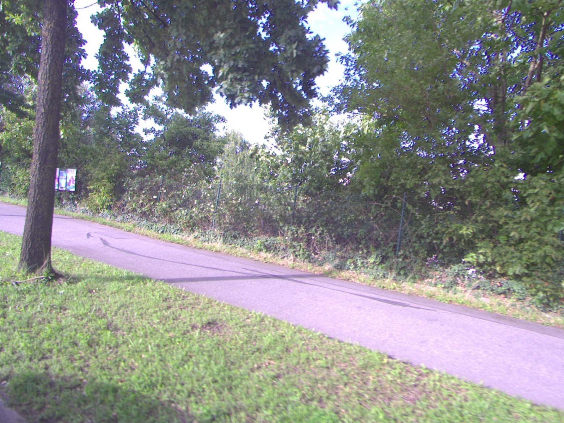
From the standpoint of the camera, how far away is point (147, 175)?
46.4ft

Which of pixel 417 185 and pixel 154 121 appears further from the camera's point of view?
pixel 154 121

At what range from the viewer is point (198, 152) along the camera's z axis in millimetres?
13824

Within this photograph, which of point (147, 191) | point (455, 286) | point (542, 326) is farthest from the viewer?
point (147, 191)

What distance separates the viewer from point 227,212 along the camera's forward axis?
9.93 meters

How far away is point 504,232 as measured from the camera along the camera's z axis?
6.17m

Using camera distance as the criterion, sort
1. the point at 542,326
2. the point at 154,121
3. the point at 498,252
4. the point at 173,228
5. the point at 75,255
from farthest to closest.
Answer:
the point at 154,121 > the point at 173,228 > the point at 75,255 > the point at 498,252 > the point at 542,326

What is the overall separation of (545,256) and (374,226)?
3.21 m

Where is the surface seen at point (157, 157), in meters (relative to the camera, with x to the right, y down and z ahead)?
(-4.76, -1.98, 13.49)

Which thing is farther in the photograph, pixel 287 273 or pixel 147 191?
pixel 147 191

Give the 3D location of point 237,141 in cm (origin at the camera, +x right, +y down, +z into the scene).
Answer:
(-611, -937, 4878)

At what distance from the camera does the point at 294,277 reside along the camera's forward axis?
23.1 ft

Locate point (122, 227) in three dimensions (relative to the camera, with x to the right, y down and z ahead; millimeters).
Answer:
(-5299, 508, 11689)

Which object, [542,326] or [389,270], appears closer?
[542,326]

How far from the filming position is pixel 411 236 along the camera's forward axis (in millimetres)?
7453

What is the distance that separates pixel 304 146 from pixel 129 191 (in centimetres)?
643

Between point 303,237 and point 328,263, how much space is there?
2.81 feet

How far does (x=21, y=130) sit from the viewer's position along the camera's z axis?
16432 millimetres

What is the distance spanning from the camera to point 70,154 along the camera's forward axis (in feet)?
50.6

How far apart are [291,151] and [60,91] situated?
624cm

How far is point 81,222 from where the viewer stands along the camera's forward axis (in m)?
12.2

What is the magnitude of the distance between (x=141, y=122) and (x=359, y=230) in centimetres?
1143

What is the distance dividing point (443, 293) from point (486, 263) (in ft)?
3.25
